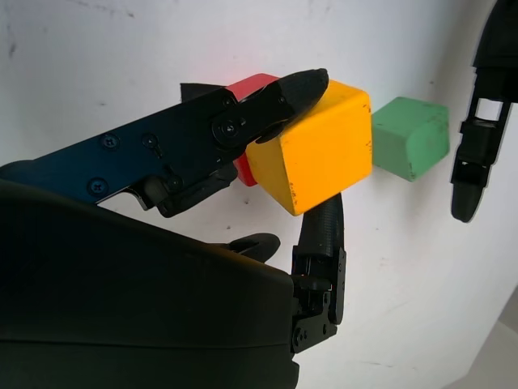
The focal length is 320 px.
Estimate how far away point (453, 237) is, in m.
0.45
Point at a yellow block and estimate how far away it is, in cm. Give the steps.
Pixel: (312, 156)
Edge pixels: (269, 192), (370, 110)
Span in pixels = sqrt((370 - 269)**2 + (192 - 110)**2) = 130 px
Real span ~ 6.3 cm
Depth = focal length * real span / span in pixels = 320 * 6.3 / 130 = 15.5 cm
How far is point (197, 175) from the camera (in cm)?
8.6
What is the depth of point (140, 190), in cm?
8.2
